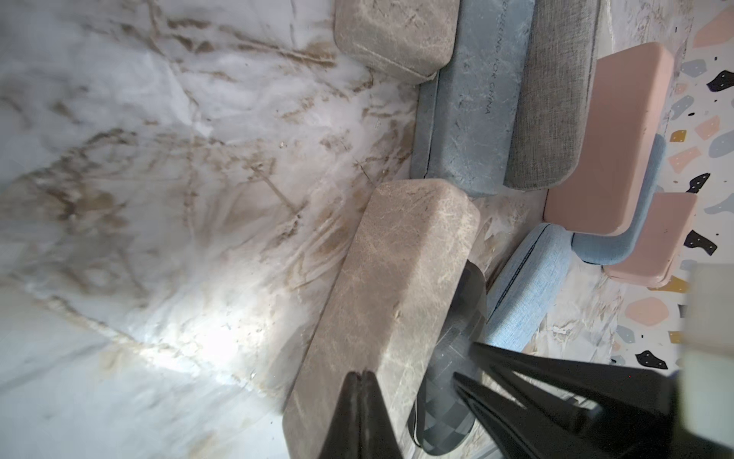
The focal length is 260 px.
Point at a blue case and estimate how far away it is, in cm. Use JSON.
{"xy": [467, 102], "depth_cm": 15.8}
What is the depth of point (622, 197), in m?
0.236
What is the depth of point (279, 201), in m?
0.143
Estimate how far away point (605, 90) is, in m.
0.253
